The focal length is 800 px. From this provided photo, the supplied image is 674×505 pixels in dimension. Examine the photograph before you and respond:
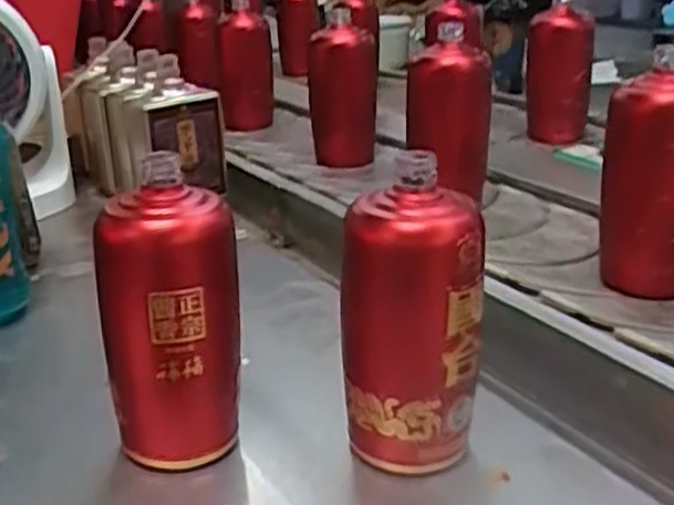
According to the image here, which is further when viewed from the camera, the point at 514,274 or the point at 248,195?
the point at 248,195

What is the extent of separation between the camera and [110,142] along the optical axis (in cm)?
95.7

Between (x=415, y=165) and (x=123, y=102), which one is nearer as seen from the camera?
(x=415, y=165)

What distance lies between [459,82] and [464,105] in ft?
0.08

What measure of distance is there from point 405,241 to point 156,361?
0.16 m

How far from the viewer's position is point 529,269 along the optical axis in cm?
69.5

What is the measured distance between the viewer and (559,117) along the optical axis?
3.495 ft

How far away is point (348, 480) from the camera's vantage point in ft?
1.62

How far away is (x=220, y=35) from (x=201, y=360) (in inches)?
31.57

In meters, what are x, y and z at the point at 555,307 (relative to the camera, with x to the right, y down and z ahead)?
(0.170, 0.043, 0.634)

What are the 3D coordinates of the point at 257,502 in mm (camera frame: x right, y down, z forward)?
(-48, 149, 483)

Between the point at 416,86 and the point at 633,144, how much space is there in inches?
9.59

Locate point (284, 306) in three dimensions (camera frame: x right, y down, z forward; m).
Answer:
(-0.046, 0.047, 0.703)

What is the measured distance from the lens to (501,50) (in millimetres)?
1525

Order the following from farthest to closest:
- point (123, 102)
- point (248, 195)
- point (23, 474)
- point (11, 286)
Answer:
1. point (248, 195)
2. point (123, 102)
3. point (11, 286)
4. point (23, 474)

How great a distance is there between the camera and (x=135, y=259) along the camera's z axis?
0.44 metres

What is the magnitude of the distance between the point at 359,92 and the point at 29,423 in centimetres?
64.1

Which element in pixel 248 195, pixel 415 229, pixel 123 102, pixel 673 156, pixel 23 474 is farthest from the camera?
pixel 248 195

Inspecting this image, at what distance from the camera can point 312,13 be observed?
164.8 centimetres

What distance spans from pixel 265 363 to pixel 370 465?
166 millimetres

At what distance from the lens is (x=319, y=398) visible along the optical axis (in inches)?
23.13

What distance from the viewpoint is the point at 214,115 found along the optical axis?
34.96 inches

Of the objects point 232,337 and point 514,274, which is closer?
point 232,337
